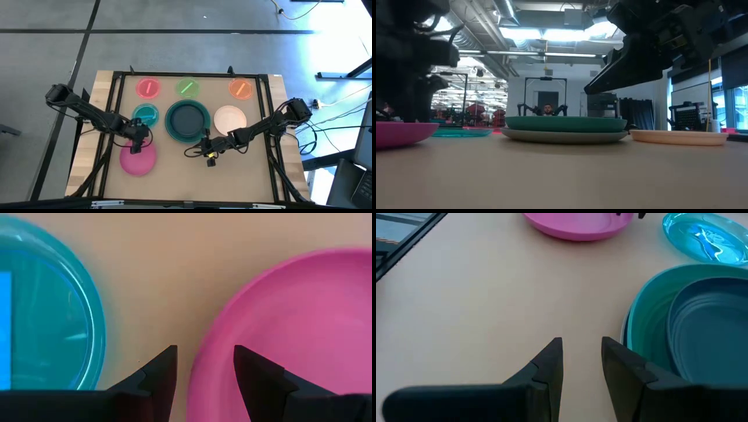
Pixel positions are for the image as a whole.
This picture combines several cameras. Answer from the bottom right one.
Exercise: find the lateral displacement from the fingertips to the large teal plate at (649, 300). A rough figure will do. Answer: Right: 0.08 meters
If we only count the gripper's forward direction, how far is the large teal plate at (649, 300) from the fingertips? A rough figure will do. Answer: Approx. 0.09 meters
